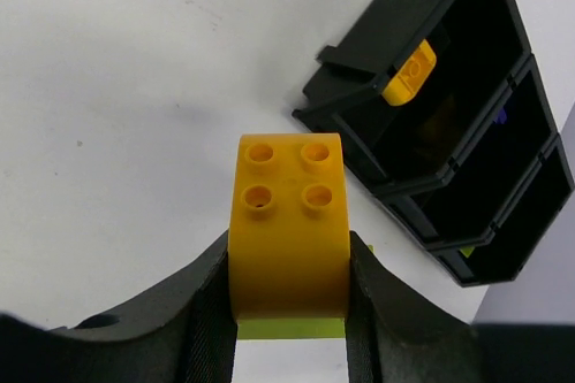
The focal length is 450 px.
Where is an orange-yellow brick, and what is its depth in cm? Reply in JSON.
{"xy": [288, 228], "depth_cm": 12.1}
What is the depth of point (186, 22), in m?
0.281
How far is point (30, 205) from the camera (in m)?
0.265
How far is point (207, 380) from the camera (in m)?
0.091
